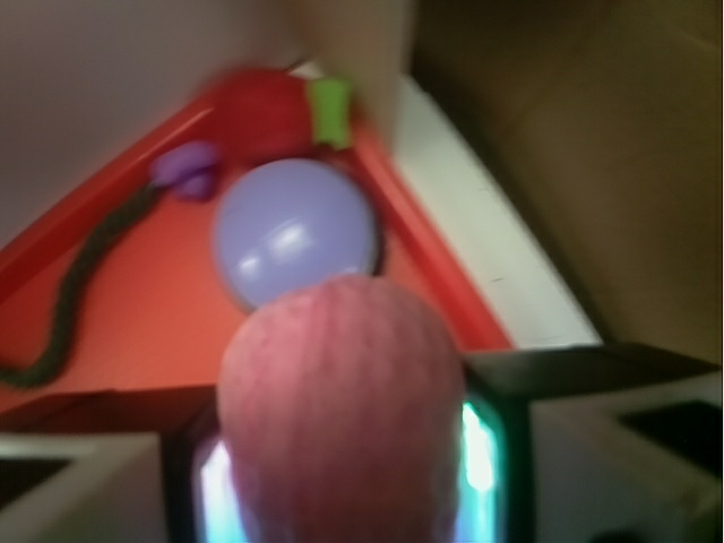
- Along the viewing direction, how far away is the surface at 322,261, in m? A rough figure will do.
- I'd say 0.16m.
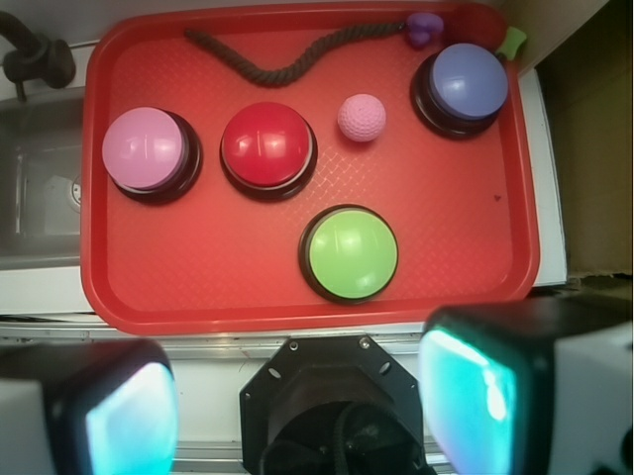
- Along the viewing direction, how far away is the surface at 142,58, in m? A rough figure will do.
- I'd say 0.31m.
